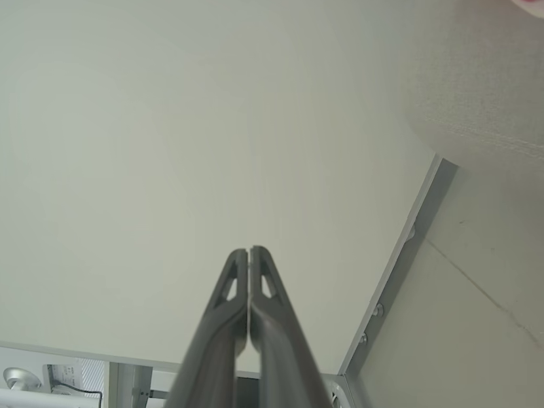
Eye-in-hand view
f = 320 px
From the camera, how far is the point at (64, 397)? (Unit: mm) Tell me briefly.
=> Close to 1030 mm.
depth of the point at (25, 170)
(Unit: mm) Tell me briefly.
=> 631 mm.
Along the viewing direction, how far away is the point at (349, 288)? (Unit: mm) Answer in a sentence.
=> The depth is 828 mm.
